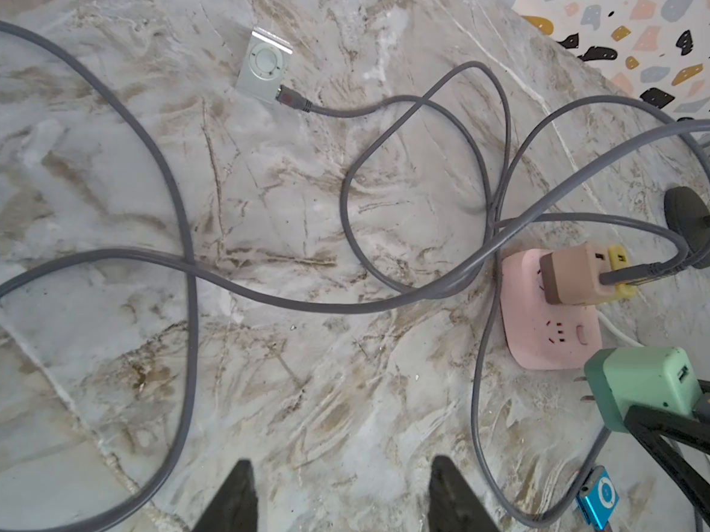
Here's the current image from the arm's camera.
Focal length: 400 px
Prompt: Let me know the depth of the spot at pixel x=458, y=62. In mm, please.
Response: 424

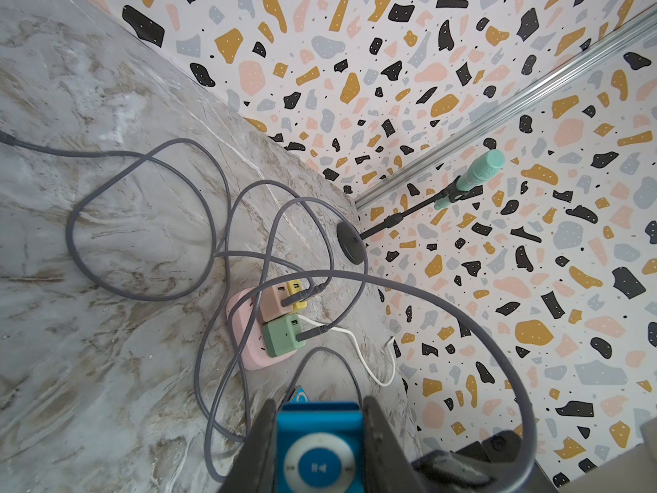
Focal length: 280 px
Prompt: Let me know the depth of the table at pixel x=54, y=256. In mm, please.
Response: 232

